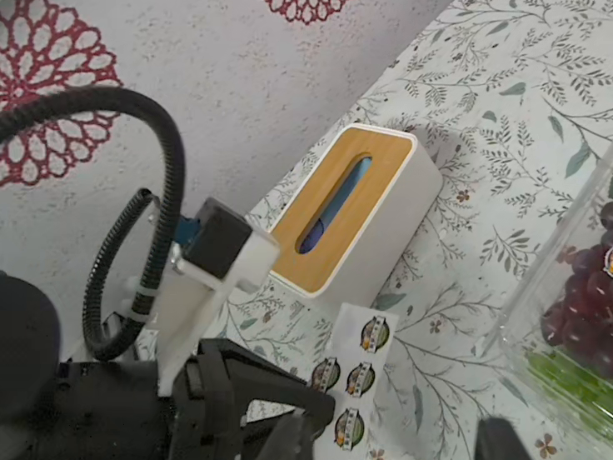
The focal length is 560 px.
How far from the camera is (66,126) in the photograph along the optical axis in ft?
2.320

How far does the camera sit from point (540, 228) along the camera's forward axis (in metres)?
0.467

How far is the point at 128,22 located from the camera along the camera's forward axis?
2.229ft

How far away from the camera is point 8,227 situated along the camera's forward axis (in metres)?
0.737

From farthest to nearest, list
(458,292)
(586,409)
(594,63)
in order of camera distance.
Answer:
1. (594,63)
2. (458,292)
3. (586,409)

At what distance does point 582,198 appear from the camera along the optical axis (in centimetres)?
37.9

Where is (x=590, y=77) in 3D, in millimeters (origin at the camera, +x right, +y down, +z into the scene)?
(287, -142, 514)

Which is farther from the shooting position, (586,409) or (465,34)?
(465,34)

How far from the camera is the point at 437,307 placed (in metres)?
0.495

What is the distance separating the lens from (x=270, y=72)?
2.543 ft

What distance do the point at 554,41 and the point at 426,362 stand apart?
0.360 metres

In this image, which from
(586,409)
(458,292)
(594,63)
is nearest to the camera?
(586,409)

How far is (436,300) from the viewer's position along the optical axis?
49.9 centimetres

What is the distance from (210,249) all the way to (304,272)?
243 millimetres

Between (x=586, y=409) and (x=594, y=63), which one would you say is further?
(x=594, y=63)

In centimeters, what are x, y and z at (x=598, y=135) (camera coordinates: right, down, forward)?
(26.9, -8.0, 47.5)

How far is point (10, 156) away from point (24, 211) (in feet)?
0.220

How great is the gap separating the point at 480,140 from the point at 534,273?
0.208 m

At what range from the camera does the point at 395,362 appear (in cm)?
49.5

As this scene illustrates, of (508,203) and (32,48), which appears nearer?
(508,203)

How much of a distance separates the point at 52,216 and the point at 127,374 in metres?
0.524

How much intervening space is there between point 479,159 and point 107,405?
1.340 feet

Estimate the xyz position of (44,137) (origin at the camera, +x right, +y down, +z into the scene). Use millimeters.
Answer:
(-301, -107, 705)
